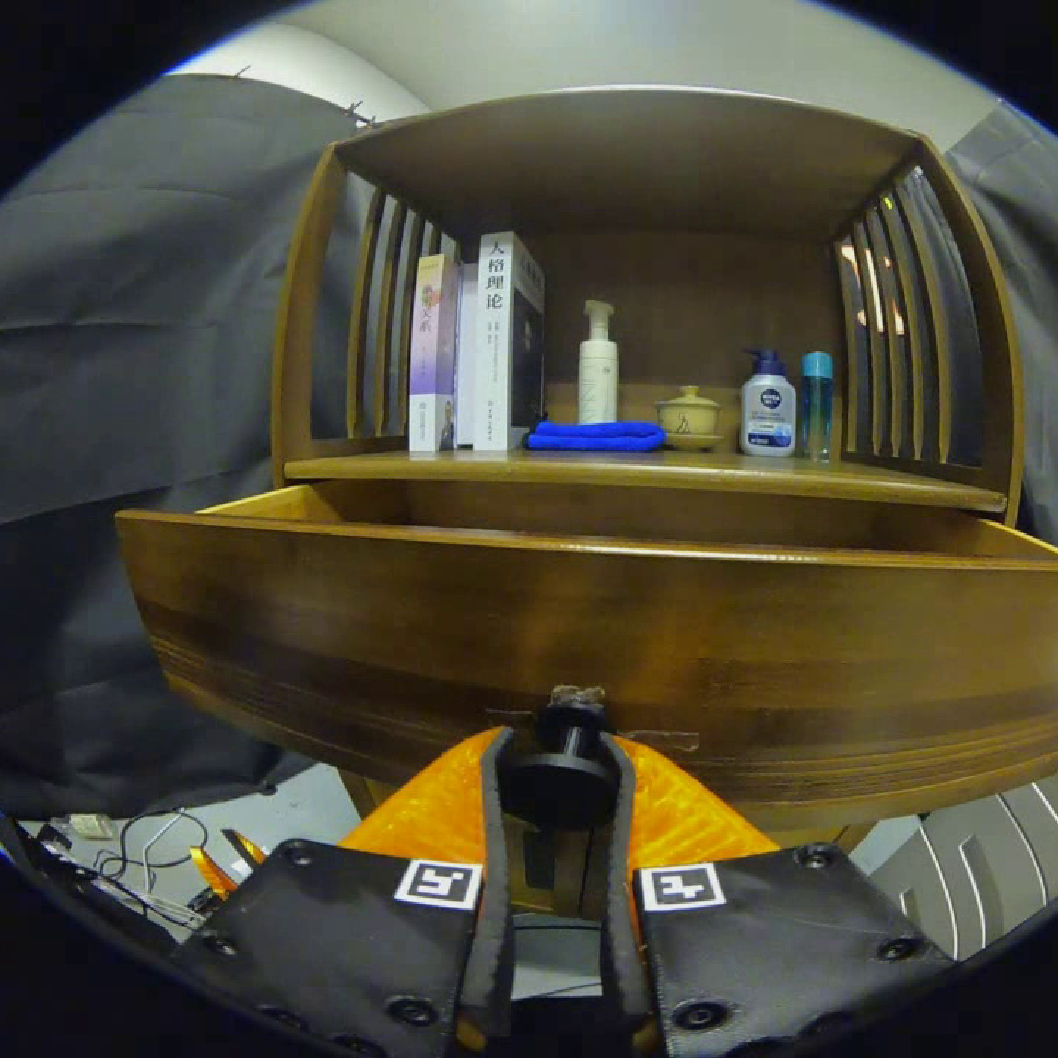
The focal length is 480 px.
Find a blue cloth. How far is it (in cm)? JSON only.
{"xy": [554, 435], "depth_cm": 46.7}
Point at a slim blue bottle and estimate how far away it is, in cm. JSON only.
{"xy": [816, 365], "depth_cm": 45.0}
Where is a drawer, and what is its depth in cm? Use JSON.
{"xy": [861, 651], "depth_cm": 13.9}
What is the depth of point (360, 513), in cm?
39.6
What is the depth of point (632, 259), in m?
0.543
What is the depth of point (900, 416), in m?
0.389
